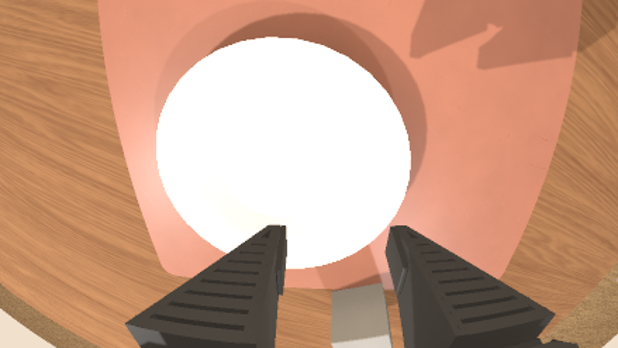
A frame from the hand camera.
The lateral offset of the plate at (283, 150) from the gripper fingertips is 3 cm to the left.
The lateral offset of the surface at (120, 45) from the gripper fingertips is 14 cm to the left.
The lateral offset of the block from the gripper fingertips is 3 cm to the right.
